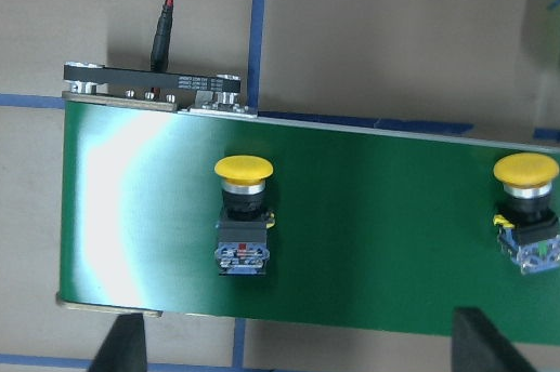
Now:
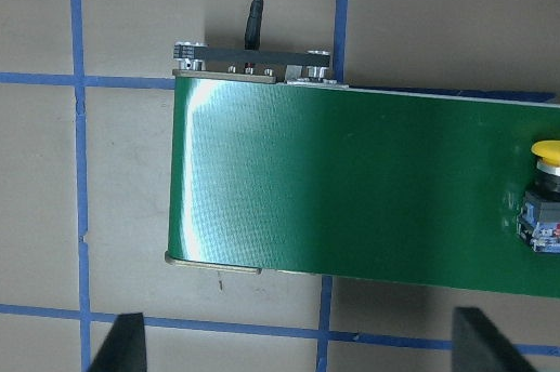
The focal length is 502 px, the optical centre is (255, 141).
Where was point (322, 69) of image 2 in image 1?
[232, 95]
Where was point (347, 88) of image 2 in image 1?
[256, 118]
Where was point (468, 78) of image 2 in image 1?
[387, 106]
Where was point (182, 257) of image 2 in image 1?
[75, 300]
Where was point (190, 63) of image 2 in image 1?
[81, 86]
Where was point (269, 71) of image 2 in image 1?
[171, 98]
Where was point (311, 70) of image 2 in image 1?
[220, 96]
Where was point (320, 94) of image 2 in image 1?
[226, 125]
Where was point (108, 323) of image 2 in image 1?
[3, 364]
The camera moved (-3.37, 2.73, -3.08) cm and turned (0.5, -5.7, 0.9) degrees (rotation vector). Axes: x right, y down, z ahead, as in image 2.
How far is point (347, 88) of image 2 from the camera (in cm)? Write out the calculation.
In image 1: (256, 118)
Lens distortion: small
With the camera's turn undone = (256, 118) rotated by (-0.5, 5.7, -0.9) degrees = (306, 122)
Disparity in x = 306 − 347 = -41 px
Pixels from centre = 306 − 255 = 51 px
Depth = (focal length × move right − pixels from centre × move ahead) ÷ disparity = (502 × (-3.37) − 51 × (-3.08)) ÷ (-41) = (-1691.74 − (-157.08)) ÷ (-41) = -1534.66 ÷ (-41) = 37.4 cm
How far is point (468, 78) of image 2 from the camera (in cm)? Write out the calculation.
In image 1: (387, 106)
Lens distortion: small
With the camera's turn undone = (387, 106) rotated by (-0.5, 5.7, -0.9) degrees = (441, 107)
Disparity in y = 107 − 78 = 29 px
Pixels from centre = 107 − 141 = -34 px
Depth = (focal length × move down − pixels from centre × move ahead) ÷ disparity = (502 × 2.73 − (-34) × (-3.08)) ÷ 29 = (1370.46 − 104.72) ÷ 29 = 1265.74 ÷ 29 = 43.6 cm
